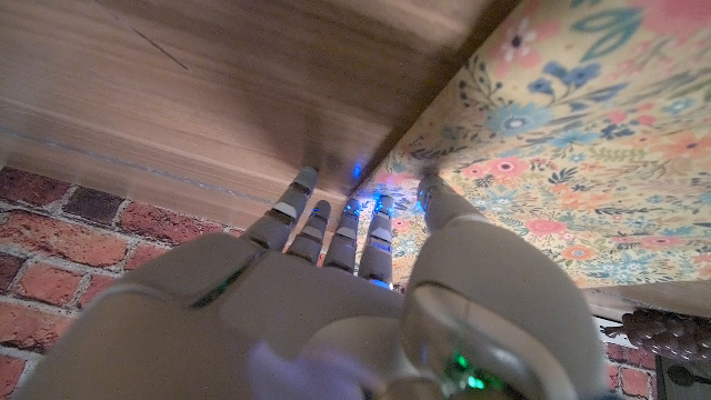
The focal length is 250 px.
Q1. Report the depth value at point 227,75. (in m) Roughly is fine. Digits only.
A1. 0.09

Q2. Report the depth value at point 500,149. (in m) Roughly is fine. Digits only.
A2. 0.09

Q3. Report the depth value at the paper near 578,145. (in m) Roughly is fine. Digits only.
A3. 0.08

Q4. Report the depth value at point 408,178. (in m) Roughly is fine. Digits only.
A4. 0.12

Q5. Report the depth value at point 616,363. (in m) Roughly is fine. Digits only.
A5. 0.64

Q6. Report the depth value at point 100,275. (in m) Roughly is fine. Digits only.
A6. 0.47

